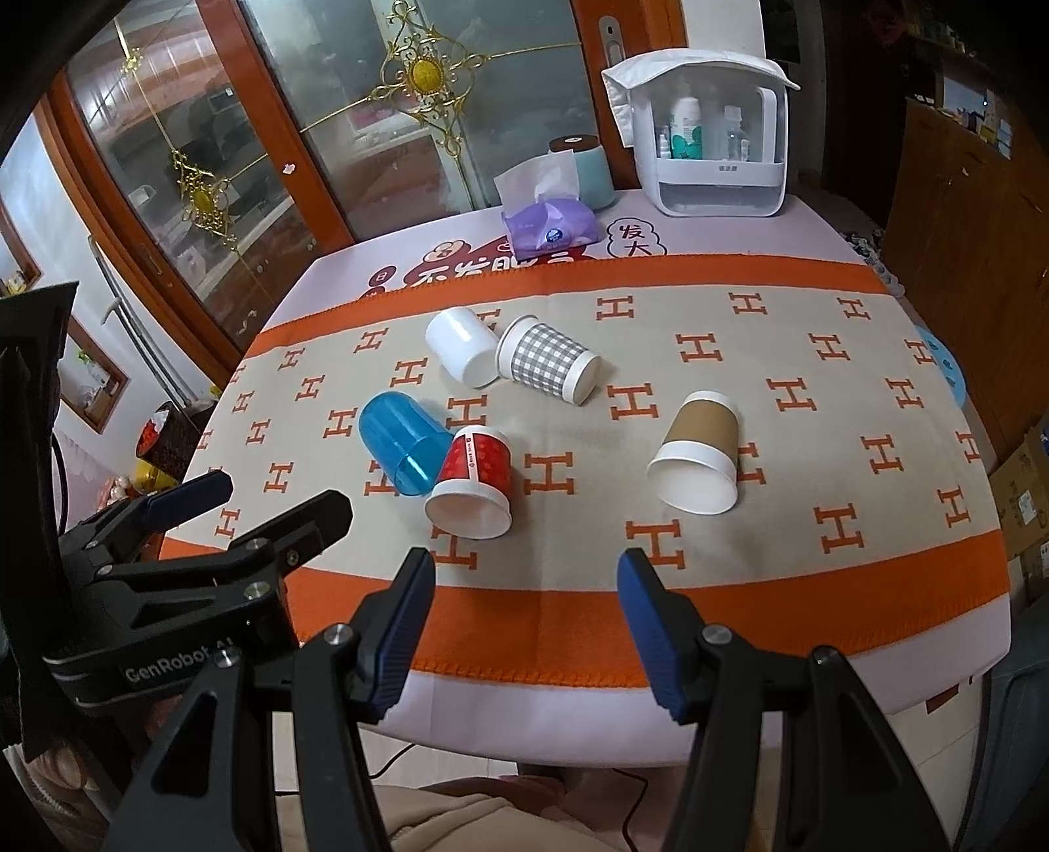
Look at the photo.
Since the red paper cup at [467, 501] won't move, the brown paper cup at [690, 489] must go to the left in the image to meet it.
The vertical direction in the picture that takes the grey checked paper cup at [537, 356] to the brown paper cup at [690, 489] is down.
In this shot, the vertical image direction of the brown paper cup at [690, 489] with respect to the white cup at [464, 344] is down.
The red paper cup at [467, 501] is the target; the vertical direction the grey checked paper cup at [537, 356] needs to travel in the image is down.
